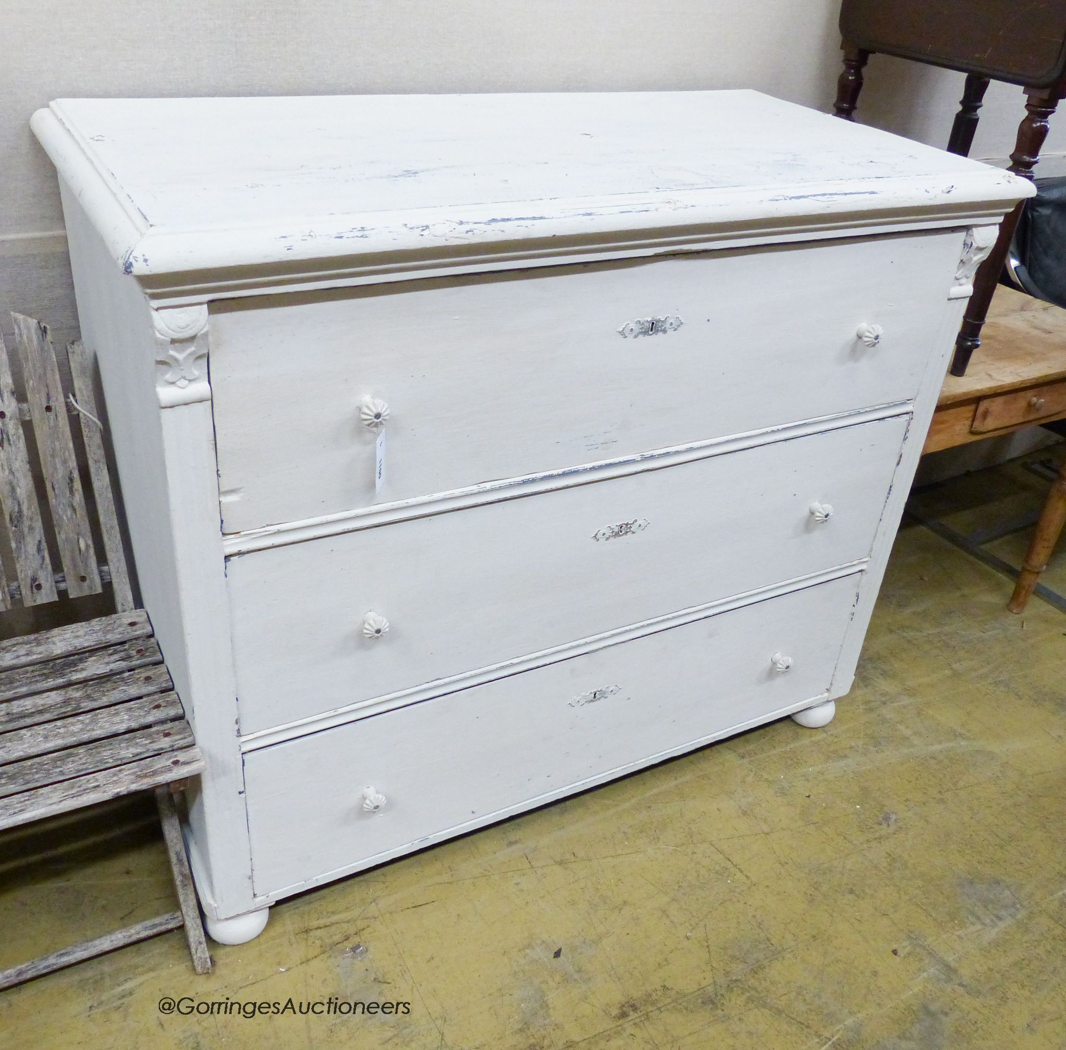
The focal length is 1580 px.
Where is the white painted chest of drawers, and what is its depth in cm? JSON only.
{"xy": [496, 435], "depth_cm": 195.8}
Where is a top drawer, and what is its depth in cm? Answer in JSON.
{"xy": [557, 365], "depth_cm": 194.4}
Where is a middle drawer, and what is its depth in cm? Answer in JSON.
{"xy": [542, 570], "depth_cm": 212.1}
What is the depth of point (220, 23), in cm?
214.7
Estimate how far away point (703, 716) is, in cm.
250.3
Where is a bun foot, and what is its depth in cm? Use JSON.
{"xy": [237, 927], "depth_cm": 220.3}
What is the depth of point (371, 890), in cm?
232.4
